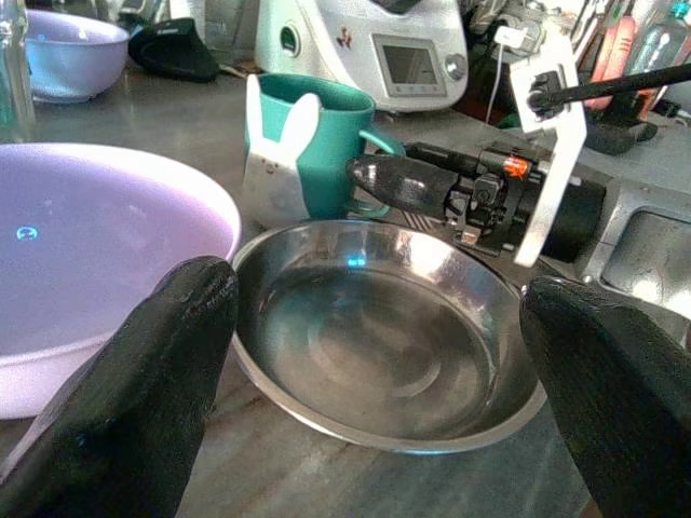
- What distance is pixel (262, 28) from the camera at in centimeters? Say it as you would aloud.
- Fifty-nine centimetres
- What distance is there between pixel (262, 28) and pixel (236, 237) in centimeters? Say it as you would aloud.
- Fifty-two centimetres
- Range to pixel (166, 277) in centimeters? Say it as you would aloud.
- Nine centimetres
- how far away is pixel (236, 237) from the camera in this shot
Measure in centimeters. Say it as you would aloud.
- Eighteen centimetres
